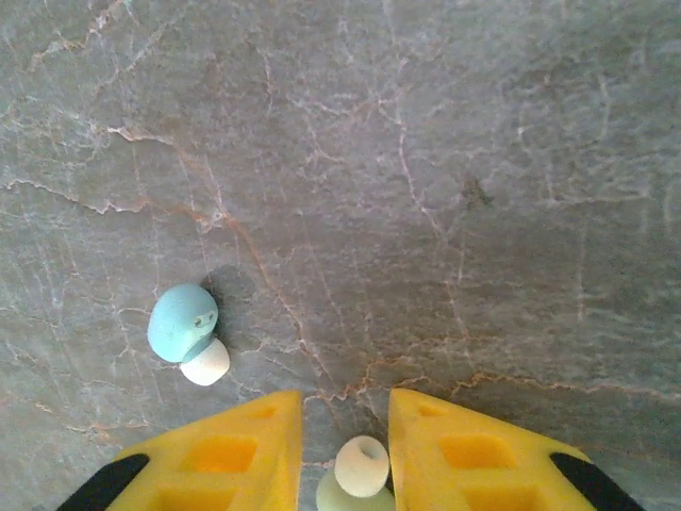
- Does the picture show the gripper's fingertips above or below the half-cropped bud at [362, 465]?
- In the picture, the gripper's fingertips are above the half-cropped bud at [362, 465].
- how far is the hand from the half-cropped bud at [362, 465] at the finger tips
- The fingertips are 1.3 centimetres from the half-cropped bud at [362, 465].
